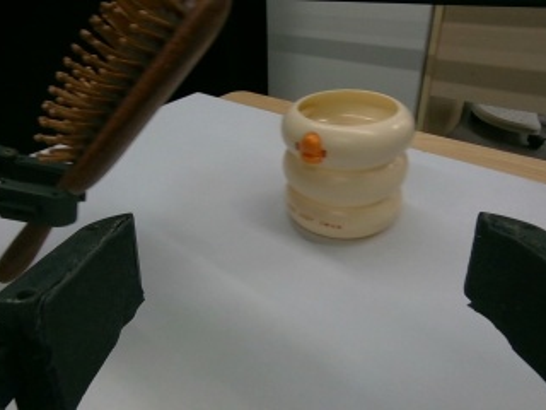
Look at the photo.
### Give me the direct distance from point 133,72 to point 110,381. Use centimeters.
The distance is about 17.5 cm.

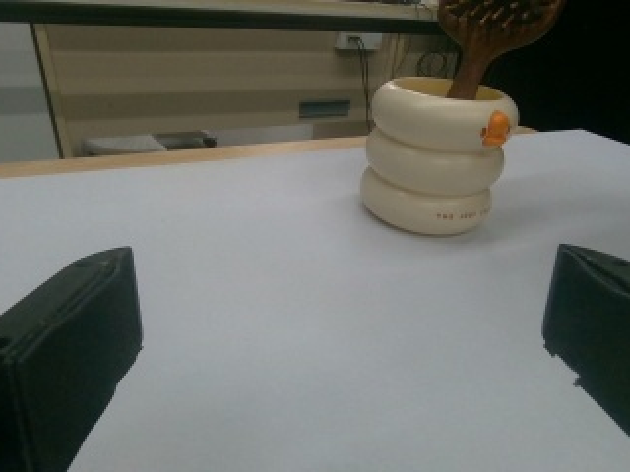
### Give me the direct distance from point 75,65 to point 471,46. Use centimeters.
The distance is about 124.0 cm.

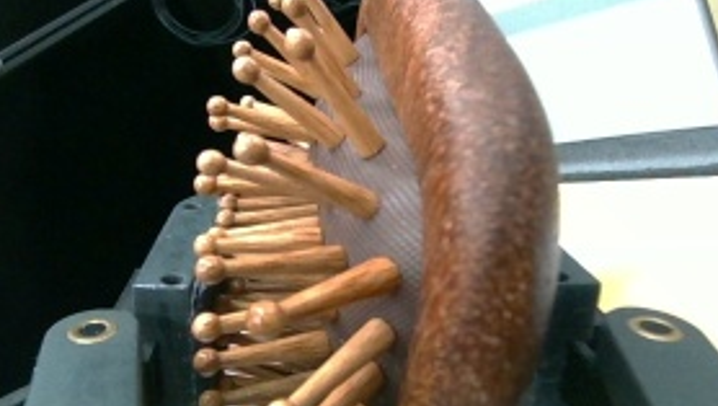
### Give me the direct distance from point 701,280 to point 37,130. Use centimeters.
The distance is about 120.9 cm.

